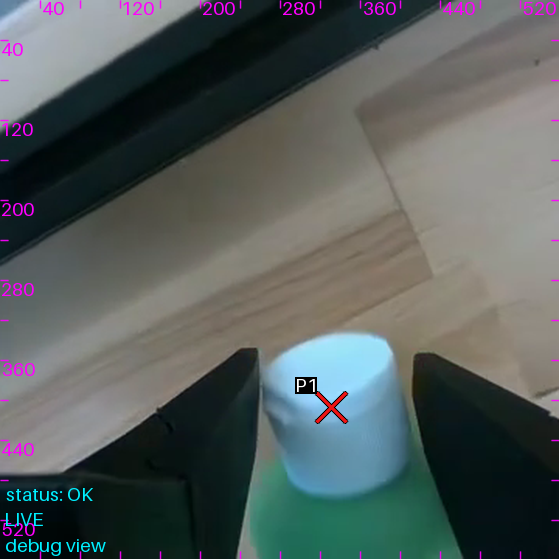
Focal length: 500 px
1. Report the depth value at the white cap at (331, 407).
96mm
